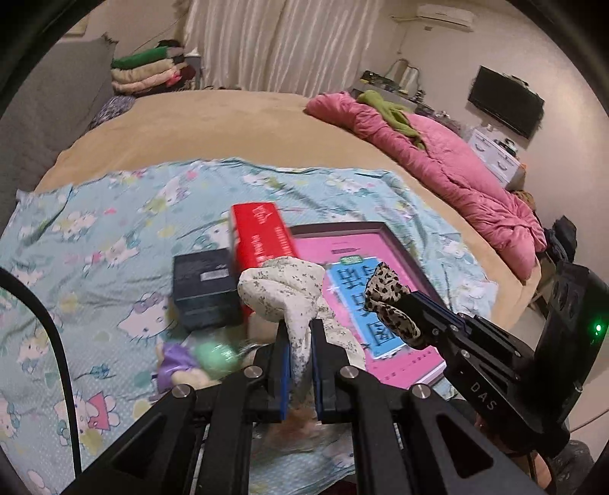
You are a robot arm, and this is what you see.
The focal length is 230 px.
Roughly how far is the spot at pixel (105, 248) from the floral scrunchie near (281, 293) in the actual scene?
I'd say 0.375 meters.

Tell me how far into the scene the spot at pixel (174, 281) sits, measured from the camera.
0.236 meters.

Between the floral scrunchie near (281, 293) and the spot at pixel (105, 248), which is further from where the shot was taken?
The spot at pixel (105, 248), it's more distant.

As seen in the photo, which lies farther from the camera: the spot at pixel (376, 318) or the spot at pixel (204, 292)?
That's the spot at pixel (376, 318).

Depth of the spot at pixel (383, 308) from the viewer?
The depth is 0.162 meters.

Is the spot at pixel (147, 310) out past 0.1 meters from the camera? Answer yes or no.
Yes

